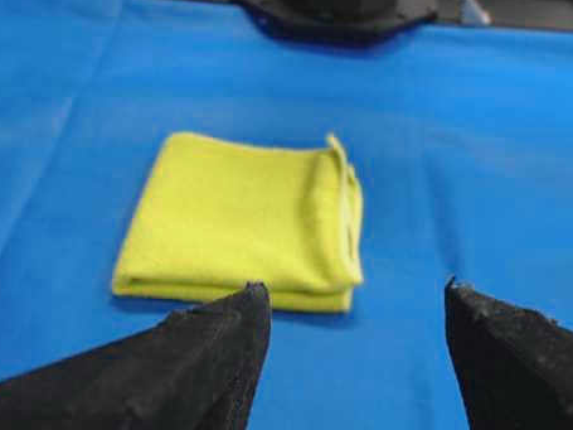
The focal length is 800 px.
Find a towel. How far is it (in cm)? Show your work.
Pixel: (247, 220)
Endpoints: (134, 213), (361, 226)
Size in pixels = sqrt((361 - 134)**2 + (226 - 213)**2) = 227 px
Physical size ~ 14.7 cm
Distance = focal length * physical size / size in pixels = 800 * 14.7 / 227 = 51.8 cm
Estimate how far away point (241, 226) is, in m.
0.51
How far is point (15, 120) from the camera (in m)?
0.60
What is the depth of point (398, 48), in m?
0.75
